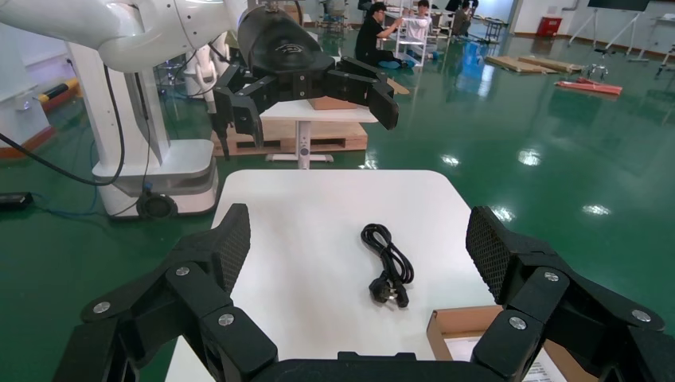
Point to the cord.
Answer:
[388, 267]

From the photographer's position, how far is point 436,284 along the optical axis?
1.913 ft

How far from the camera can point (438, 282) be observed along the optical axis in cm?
58.5
